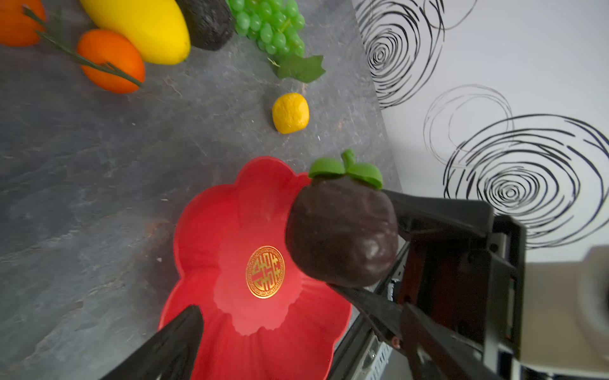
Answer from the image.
What horizontal direction, left or right, takes the fruit bowl located at x=237, y=211 to the dark fruit located at x=341, y=233 in this picture?
Right.
i'm wondering: would 6 cm forward take the fingertips past the fruit bowl located at x=237, y=211? Answer yes or no.
No.
Would carrying the dark fruit located at x=341, y=233 to the fruit bowl located at x=237, y=211 move it farther from the camera or closer to the camera?
Farther.
